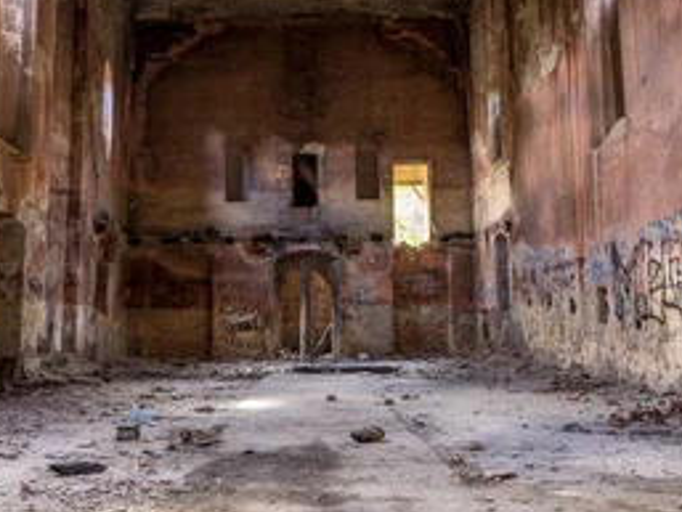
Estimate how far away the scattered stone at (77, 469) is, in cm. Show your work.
Opposite edges: (48, 470), (106, 466)
Actual size ≈ 32.5 cm
Apparent size = √((106 − 48)² + (470 − 466)²) = 58 px
Focal length ≈ 800 px
Depth = focal length × actual size ÷ apparent size = 800 × 32.5 ÷ 58 = 448.3 cm
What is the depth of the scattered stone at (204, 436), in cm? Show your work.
Opposite edges: (177, 438), (223, 432)
Actual size ≈ 33.5 cm
Apparent size = √((223 − 177)² + (438 − 432)²) = 46 px
Depth = focal length × actual size ÷ apparent size = 800 × 33.5 ÷ 46 = 582.6 cm
